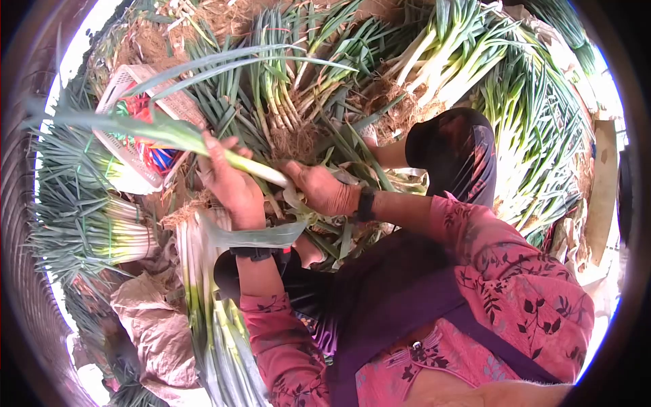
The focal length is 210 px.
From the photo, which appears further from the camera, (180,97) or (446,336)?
(180,97)

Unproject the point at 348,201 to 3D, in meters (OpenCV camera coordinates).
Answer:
(0.054, 0.006, 0.352)

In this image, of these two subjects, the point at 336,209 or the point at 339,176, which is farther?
the point at 339,176

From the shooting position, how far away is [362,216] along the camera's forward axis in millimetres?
346

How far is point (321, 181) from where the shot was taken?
34.5cm

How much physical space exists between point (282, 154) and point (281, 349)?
63.1cm

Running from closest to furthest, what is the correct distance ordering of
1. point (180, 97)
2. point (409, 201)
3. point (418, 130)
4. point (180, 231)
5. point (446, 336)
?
point (446, 336)
point (409, 201)
point (418, 130)
point (180, 231)
point (180, 97)

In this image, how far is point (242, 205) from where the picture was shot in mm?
272

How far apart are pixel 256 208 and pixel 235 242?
57 mm

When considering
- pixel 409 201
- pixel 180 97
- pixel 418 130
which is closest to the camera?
pixel 409 201

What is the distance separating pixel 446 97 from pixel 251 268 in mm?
801

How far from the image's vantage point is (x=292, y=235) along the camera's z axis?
0.940ft

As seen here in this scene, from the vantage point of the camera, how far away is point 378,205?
1.096ft

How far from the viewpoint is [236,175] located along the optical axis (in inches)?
10.77

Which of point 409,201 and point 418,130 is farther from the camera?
point 418,130

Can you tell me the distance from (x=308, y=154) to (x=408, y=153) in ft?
1.174

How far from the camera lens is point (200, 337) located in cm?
46.1

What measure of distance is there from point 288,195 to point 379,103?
0.561 m

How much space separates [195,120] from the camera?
2.510 feet

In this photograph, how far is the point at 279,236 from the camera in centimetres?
27.1

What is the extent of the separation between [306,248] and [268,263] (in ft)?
1.344

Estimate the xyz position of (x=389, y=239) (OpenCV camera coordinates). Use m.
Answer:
(0.167, 0.096, 0.457)

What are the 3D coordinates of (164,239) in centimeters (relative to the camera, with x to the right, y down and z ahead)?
(-95.3, 25.8, 102.3)
